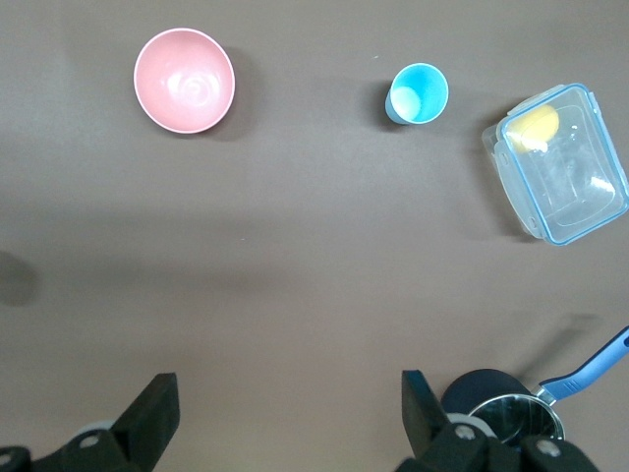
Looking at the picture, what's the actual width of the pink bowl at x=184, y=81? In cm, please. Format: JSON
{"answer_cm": 13.2}
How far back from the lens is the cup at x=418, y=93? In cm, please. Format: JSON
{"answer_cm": 55.9}
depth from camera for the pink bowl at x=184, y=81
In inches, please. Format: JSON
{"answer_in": 21.3}
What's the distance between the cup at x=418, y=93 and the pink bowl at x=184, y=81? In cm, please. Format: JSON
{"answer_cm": 34.0}
